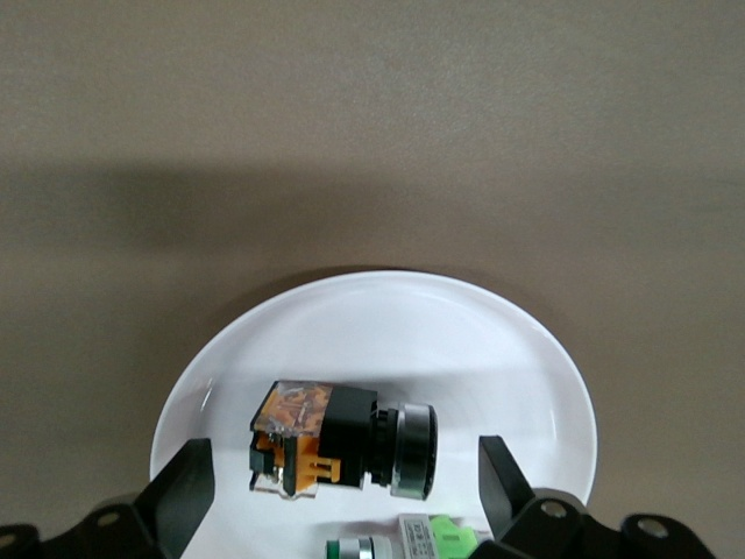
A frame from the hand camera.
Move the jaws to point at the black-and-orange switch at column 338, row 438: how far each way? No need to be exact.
left 2 millimetres, then up 6 millimetres
